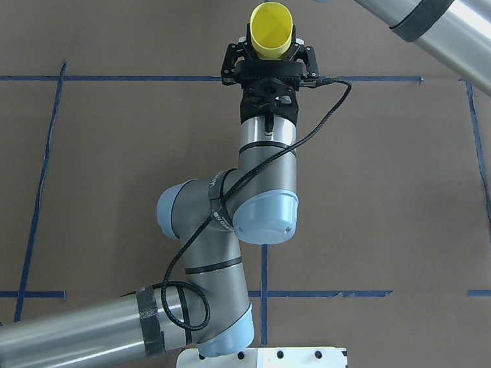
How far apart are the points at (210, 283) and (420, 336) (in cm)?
38.4
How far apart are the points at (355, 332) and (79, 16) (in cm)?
80.2
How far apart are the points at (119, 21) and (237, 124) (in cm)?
33.9
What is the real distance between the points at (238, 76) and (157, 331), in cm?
31.6
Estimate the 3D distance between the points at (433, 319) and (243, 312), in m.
0.351
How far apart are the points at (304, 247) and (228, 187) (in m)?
0.283
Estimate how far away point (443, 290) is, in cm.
76.3
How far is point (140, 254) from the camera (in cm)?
77.5
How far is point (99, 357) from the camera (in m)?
0.513
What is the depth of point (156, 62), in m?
0.907
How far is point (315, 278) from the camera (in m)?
0.766
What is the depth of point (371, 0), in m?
0.389
